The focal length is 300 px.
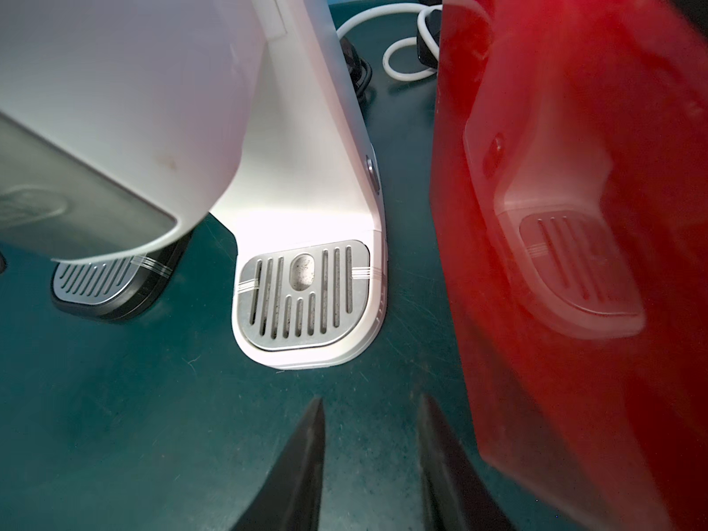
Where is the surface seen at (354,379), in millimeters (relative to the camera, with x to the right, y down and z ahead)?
(0, 73, 208)

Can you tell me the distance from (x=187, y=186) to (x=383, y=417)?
0.171 meters

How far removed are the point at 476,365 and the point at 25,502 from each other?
0.339m

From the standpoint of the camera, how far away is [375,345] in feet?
0.701

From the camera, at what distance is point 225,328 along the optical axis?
24.9 cm

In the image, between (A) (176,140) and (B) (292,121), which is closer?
(A) (176,140)

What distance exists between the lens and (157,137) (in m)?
0.074

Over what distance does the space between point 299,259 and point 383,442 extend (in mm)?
133

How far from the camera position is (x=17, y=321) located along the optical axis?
1.009 ft

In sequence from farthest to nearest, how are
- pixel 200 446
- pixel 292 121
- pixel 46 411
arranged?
pixel 46 411 → pixel 200 446 → pixel 292 121

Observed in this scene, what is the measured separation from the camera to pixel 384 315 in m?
0.219

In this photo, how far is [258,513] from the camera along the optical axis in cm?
6.3

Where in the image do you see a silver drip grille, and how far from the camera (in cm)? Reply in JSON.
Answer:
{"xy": [303, 294], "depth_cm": 22.0}

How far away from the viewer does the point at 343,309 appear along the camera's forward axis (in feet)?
0.684

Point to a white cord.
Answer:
(423, 28)

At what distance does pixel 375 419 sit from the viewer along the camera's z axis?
19.4cm

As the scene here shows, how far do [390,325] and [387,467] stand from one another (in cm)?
8.2

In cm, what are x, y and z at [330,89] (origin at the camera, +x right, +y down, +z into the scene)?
(-1.2, -8.3, 14.9)

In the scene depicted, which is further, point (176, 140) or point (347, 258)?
point (347, 258)
